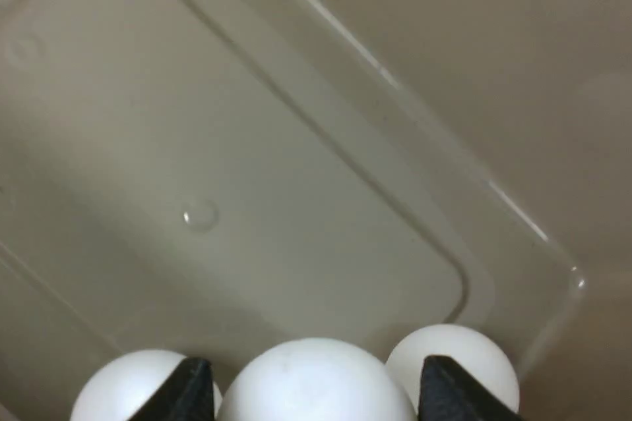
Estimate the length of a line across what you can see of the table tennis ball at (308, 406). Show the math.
Real size ≈ 3.5 cm
Edges: (221, 406), (411, 406)
Apparent size = 411 - 221 = 190 px
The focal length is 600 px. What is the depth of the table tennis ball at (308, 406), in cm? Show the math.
Distance from the camera = focal length * real size / apparent size = 600 * 3.5 / 190 = 11.1 cm
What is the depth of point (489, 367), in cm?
16.8
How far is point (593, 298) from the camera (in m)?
0.215
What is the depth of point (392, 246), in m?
0.205
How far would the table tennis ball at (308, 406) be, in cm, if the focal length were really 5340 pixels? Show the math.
Distance from the camera = focal length * real size / apparent size = 5340 * 3.5 / 190 = 98.4 cm
